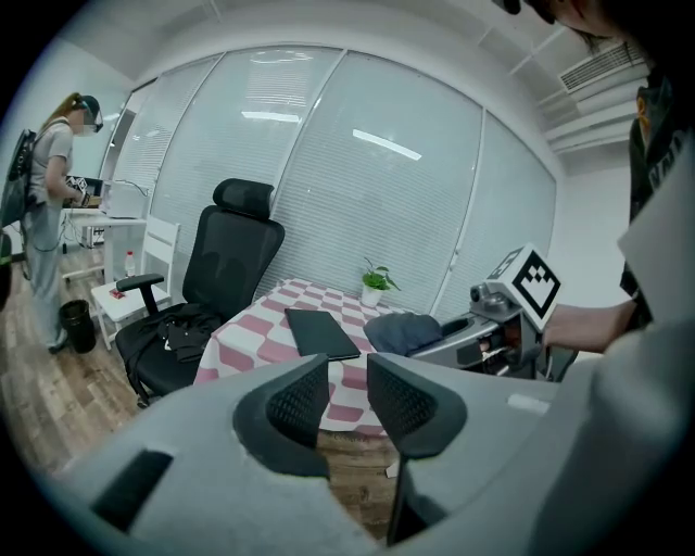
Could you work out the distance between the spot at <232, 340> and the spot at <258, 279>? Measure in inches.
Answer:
18.8
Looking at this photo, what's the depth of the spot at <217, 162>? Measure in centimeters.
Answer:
74.3
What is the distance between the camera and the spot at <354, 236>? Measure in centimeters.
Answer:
87.8
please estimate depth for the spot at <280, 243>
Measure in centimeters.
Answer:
73.2
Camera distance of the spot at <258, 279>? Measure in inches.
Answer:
28.1
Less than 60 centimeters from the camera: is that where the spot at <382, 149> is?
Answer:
No.
